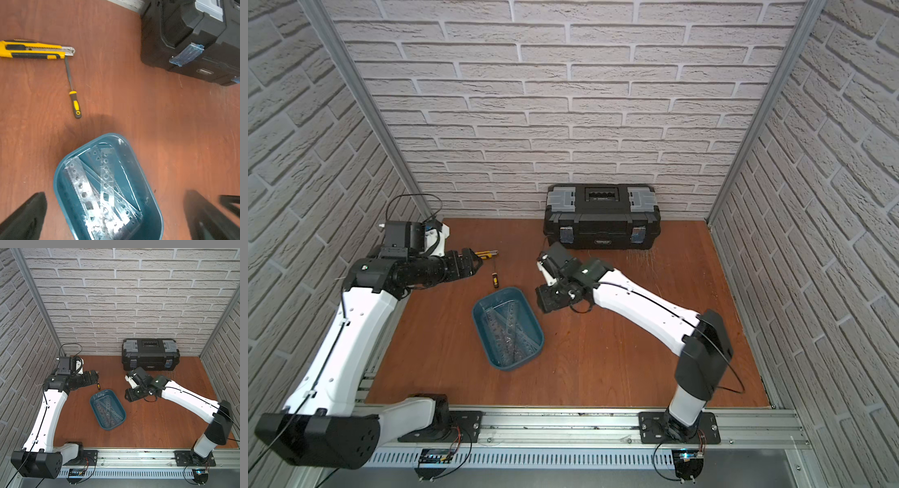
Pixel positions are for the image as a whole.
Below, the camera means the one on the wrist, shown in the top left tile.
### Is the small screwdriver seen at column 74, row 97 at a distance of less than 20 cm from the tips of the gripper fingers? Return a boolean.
False

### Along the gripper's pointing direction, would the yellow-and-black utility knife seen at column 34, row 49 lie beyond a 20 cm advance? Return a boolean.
True

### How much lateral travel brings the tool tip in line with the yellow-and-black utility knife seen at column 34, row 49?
For the yellow-and-black utility knife seen at column 34, row 49: 0.180 m left.

